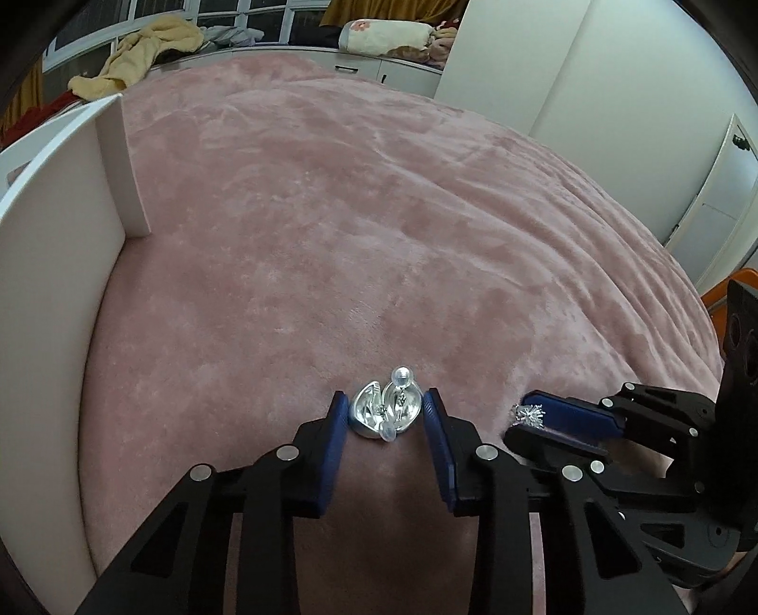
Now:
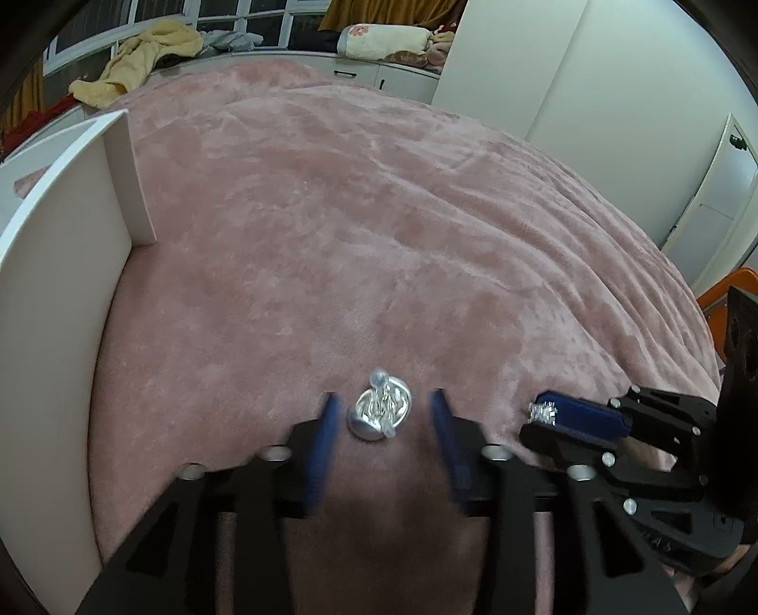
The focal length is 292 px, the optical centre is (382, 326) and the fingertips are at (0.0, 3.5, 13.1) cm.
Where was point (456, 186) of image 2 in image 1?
[463, 179]
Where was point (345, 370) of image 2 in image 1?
[349, 371]
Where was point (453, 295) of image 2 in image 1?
[462, 292]
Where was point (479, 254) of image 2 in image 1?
[489, 249]
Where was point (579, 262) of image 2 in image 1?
[588, 259]
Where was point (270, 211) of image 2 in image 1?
[269, 201]
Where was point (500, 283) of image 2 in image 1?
[510, 279]
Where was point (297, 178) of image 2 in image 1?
[299, 169]
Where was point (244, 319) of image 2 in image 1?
[241, 315]
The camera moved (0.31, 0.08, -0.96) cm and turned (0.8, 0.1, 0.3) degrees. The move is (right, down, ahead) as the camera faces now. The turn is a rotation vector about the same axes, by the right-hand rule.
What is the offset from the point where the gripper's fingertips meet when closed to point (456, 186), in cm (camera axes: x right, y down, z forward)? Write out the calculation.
Same point in image 1: (463, 179)
Lens distortion: too large to triangulate
Depth ≈ 26.8 cm
Right of the camera ≈ 7.6 cm
Down from the camera ≈ -14.4 cm
Offset = (right, down, depth) − fingertips = (7.6, -14.4, 26.8) − (0.0, 3.5, 13.1) = (7.6, -17.9, 13.7) cm
Would closing now pinch that exact spot? no
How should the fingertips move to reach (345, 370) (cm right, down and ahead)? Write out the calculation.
Same point in image 1: (349, 371)
Lens distortion: small
With the camera's turn undone = (349, 371) rotated by (-0.8, -0.1, -0.3) degrees = (349, 375)
Disparity in y = 375 − 370 = 5 px, too small to triangulate
Depth ≈ 13.6 cm
Right of the camera = (x − centre x) × depth / focal length = (345 − 382) × 13.6 / 292 = -1.7 cm
Down from the camera = (y − centre y) × depth / focal length = (370 − 326) × 13.6 / 292 = 2.0 cm
Offset = (right, down, depth) − fingertips = (-1.7, 2.0, 13.6) − (0.0, 3.5, 13.1) = (-1.7, -1.5, 0.5) cm
Would closing now pinch that exact spot? maybe
